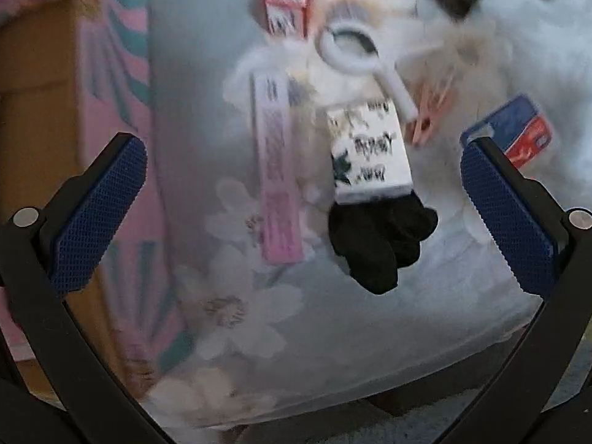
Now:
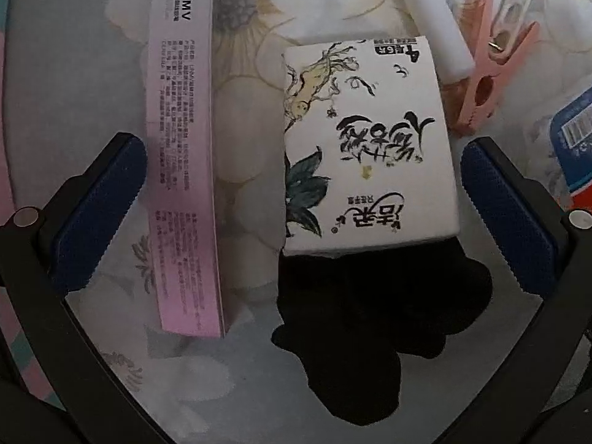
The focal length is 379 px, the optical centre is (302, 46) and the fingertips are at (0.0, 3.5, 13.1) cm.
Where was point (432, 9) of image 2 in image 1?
[396, 87]
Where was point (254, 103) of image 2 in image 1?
[311, 138]
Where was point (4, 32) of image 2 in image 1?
[150, 107]
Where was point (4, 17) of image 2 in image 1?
[149, 98]
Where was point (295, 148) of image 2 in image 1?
[336, 152]
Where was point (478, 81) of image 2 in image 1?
[422, 120]
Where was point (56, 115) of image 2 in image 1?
[197, 153]
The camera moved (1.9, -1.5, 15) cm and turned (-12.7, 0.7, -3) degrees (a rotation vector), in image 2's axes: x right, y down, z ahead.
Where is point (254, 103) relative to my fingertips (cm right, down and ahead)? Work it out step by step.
In image 1: (311, 138)
Lens distortion: small
With the camera's turn undone = (311, 138) rotated by (12.7, -0.7, 3) degrees = (304, 52)
Parallax in y = 52 - 103 = -51 px
Pixels from centre = 52 - 46 = 6 px
Depth = (focal length * move down - pixels from centre * move ahead) / parallax = (379 * (-1.5) - 6 * 15) / (-51) = (-568.5 - 90) / (-51) = -658.5 / (-51) = 12.9 cm
Right of the camera = (x - centre x) * depth / focal length = (254 - 302) * 12.9 / 379 = -1.6 cm
Down from the camera = (y - centre y) * depth / focal length = (103 - 46) * 12.9 / 379 = 1.9 cm
Offset = (right, down, depth) - fingertips = (-1.6, 1.9, 12.9) - (0.0, 3.5, 13.1) = (-1.6, -1.6, -0.2) cm
Between the fingers? maybe
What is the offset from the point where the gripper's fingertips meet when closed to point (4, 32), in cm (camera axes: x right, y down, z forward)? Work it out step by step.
In image 1: (150, 107)
Lens distortion: too large to triangulate
Depth by eye: about 15.1 cm
Right of the camera: about -15.4 cm
Down from the camera: about -0.7 cm
Offset = (right, down, depth) - fingertips = (-15.4, -0.7, 15.1) - (0.0, 3.5, 13.1) = (-15.4, -4.2, 2.0) cm
Between the fingers? no
